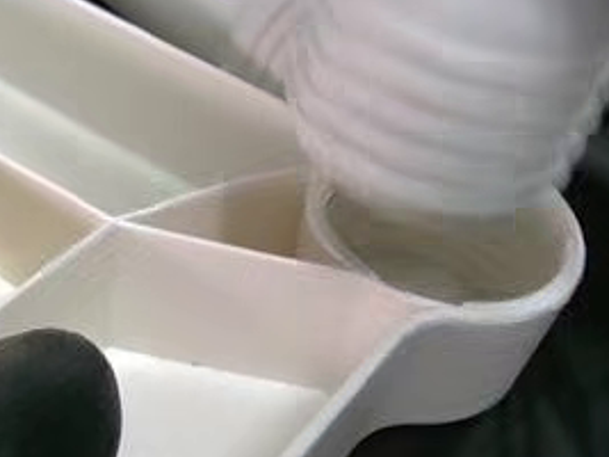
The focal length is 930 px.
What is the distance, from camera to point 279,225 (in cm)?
19.2

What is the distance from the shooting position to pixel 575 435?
0.685 feet

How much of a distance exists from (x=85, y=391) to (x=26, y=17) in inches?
5.78

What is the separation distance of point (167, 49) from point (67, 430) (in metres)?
0.128

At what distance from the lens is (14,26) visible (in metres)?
0.219

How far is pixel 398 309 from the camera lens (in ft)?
0.545

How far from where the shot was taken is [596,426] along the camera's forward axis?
212mm

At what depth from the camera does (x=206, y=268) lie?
6.48 inches

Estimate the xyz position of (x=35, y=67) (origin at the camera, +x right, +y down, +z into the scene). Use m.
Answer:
(-0.064, -0.038, 0.222)

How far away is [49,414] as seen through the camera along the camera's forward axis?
82mm

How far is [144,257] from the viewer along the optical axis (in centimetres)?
16.4

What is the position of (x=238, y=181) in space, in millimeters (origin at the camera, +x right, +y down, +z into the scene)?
(-14, -9, 189)

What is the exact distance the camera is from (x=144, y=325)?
0.569 ft

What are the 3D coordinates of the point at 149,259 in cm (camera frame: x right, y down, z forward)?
(-2.8, 0.6, 16.4)
